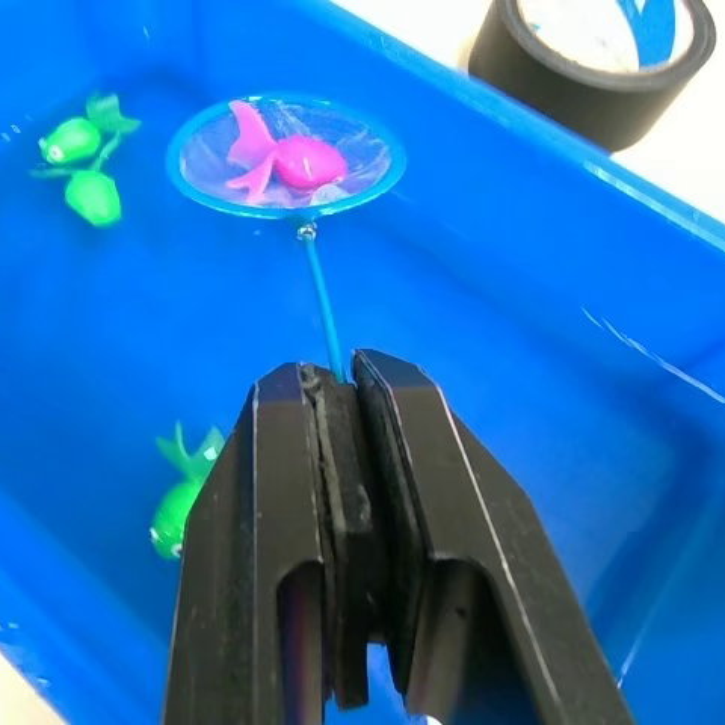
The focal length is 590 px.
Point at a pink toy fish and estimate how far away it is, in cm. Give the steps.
Position in the image: (307, 165)
Edges: (229, 151), (341, 156)
Size in pixels = √((341 - 229)² + (156 - 151)²) = 112 px
True size ≈ 3.7 cm
Depth = focal length · true size / size in pixels = 590 · 3.7 / 112 = 19.5 cm
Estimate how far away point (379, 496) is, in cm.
6.6
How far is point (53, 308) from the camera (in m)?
0.213
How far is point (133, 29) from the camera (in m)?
0.234
